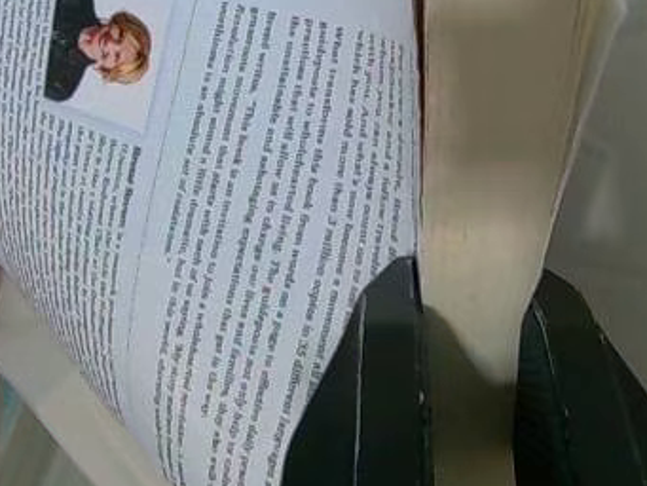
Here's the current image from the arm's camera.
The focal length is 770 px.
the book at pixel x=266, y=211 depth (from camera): 124 millimetres
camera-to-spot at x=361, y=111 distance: 111 millimetres
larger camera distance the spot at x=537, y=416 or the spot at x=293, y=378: the spot at x=293, y=378
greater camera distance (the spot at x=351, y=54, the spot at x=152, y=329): the spot at x=152, y=329
